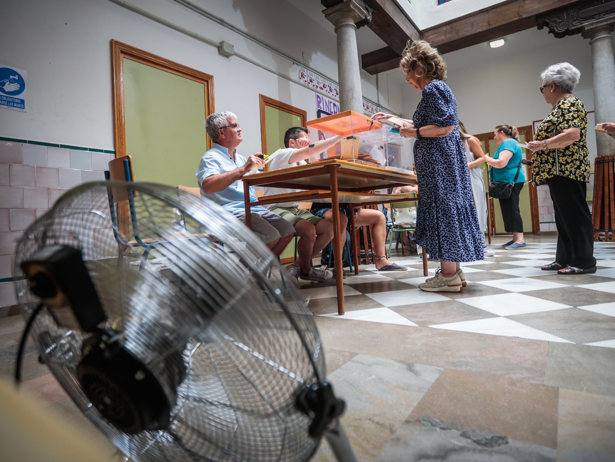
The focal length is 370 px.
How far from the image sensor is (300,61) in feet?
16.1

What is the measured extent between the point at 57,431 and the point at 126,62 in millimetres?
3236

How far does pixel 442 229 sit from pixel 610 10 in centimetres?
543

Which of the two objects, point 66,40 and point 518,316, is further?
point 66,40

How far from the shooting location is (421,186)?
6.65 feet

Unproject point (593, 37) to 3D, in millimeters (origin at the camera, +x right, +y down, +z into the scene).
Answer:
(4091, -2757, 5232)

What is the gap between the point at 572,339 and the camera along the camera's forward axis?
3.67 feet

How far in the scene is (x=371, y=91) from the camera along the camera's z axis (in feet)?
22.6

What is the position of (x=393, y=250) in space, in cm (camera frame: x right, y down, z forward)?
(129, 29, 553)

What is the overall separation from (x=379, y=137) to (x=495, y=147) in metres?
5.96

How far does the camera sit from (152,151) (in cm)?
310

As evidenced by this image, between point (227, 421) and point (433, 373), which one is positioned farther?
point (433, 373)

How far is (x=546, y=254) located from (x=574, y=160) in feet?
5.35

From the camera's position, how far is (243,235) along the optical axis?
1.31ft

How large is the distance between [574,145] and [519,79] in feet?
19.1

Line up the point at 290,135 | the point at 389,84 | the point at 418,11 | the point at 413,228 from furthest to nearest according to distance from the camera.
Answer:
the point at 389,84 > the point at 418,11 > the point at 413,228 > the point at 290,135

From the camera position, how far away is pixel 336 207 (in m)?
1.70

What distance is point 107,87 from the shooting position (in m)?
2.79

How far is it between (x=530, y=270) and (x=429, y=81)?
60.2 inches

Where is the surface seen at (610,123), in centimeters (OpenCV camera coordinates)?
(175, -62, 212)

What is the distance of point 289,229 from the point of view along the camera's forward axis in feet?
7.21

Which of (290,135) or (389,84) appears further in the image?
(389,84)

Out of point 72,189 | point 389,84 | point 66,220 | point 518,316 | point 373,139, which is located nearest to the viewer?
point 72,189
